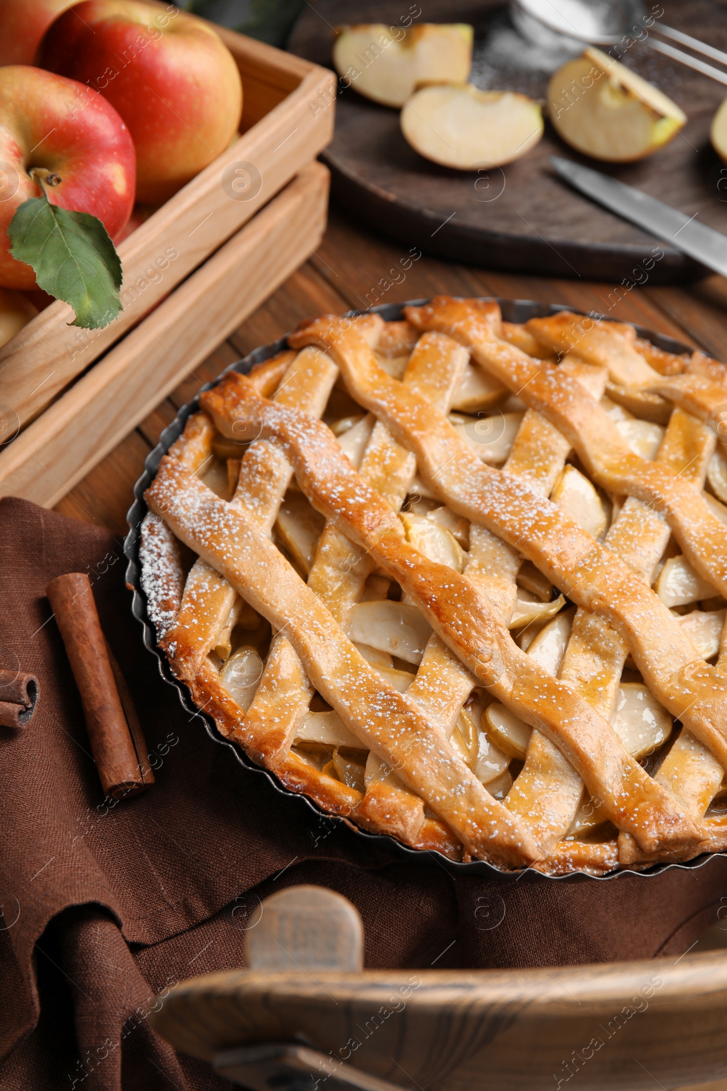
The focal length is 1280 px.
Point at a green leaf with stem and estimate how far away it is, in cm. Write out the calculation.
Position in the image: (69, 259)
Endpoints: (23, 202), (115, 317)
Size in the image = √((115 - 23)² + (317 - 202)²) = 147 px
Physical size ≈ 5.2 cm
Depth = focal length × physical size / size in the image = 1280 × 5.2 / 147 = 45.3 cm
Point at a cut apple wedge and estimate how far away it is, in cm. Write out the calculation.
Position in the image: (471, 126)
Endpoints: (401, 122), (542, 129)
Size in the image = √((542 - 401)² + (129 - 122)²) = 141 px
Physical size ≈ 7.1 cm
Depth = focal length × physical size / size in the image = 1280 × 7.1 / 141 = 64.5 cm
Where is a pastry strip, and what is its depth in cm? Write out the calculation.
Position in the image: (465, 621)
Endpoints: (230, 377), (684, 843)
Size in the image = √((684 - 230)² + (843 - 377)²) = 651 px
Physical size ≈ 22.9 cm
Depth = focal length × physical size / size in the image = 1280 × 22.9 / 651 = 45.0 cm
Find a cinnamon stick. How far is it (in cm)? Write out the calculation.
Position in the image: (98, 688)
Endpoints: (63, 576), (131, 794)
Size in the image = √((131 - 63)² + (794 - 576)²) = 228 px
Physical size ≈ 8.3 cm
Depth = focal length × physical size / size in the image = 1280 × 8.3 / 228 = 46.6 cm
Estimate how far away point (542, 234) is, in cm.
63.6
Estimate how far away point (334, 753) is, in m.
0.446
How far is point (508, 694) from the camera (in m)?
0.444
